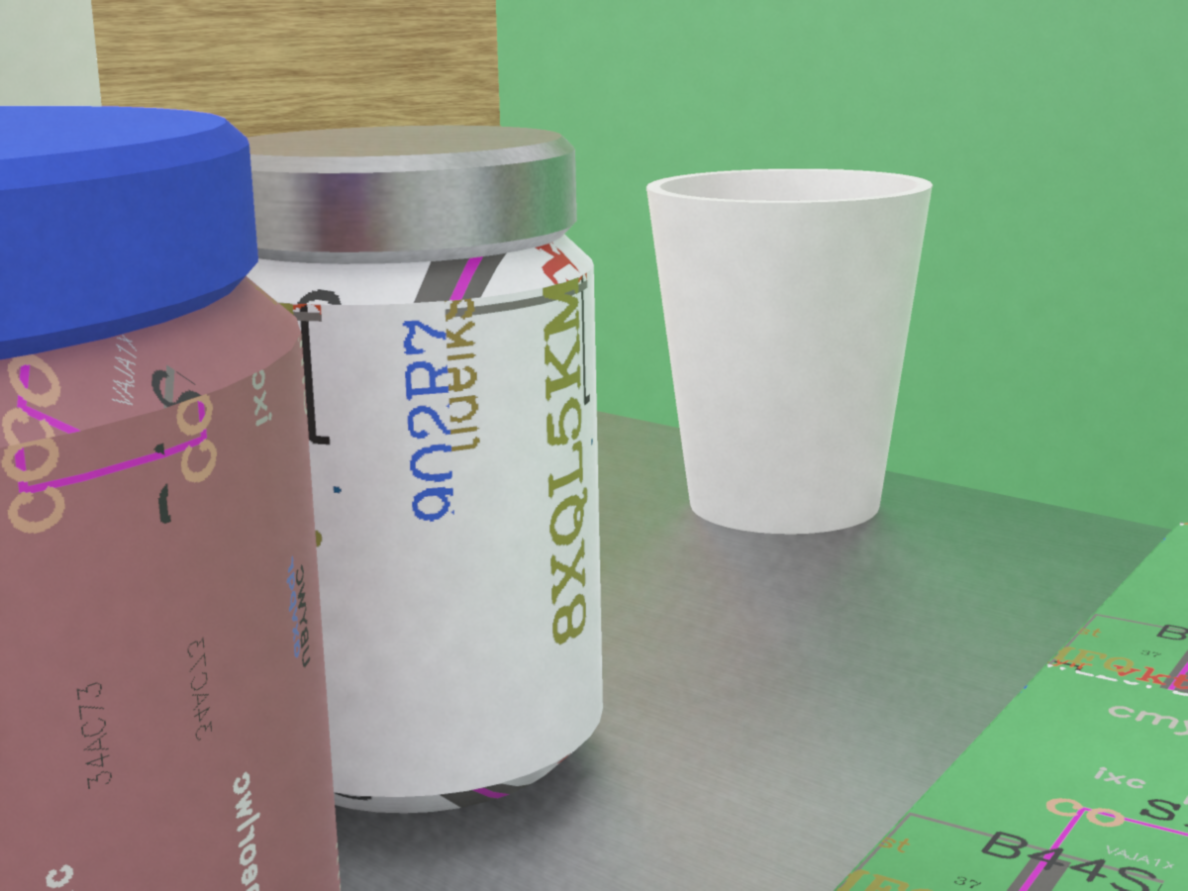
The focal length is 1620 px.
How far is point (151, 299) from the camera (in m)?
0.13
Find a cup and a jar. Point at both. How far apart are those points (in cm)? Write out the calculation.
Cup: pixel (787, 337), depth: about 36.0 cm
Jar: pixel (444, 448), depth: about 23.3 cm
Difference in the image plane: about 6.9 cm
Depth difference = 36.0 - 23.3 = 12.7 cm
Distance = sqrt(difference in the image plane^2 + depth difference^2) = sqrt(6.9^2 + 12.7^2) = 14.5 cm
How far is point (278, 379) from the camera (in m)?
0.14
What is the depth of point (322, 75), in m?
3.10
